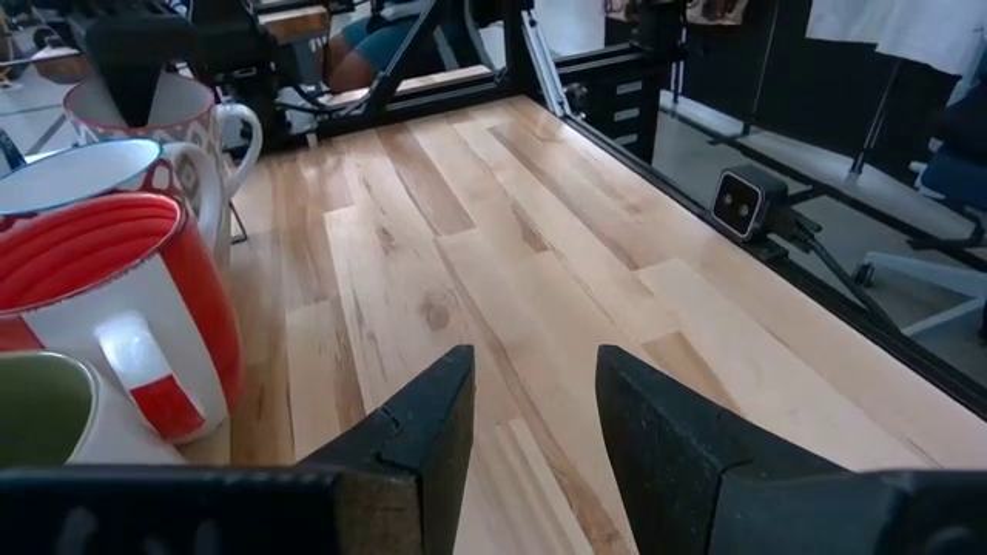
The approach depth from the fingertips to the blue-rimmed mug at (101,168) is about 0.177 metres.
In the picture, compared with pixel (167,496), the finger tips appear higher.
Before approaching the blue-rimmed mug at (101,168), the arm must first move 0.227 metres to the left and 0.021 metres up.
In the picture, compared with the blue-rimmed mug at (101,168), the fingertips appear lower.
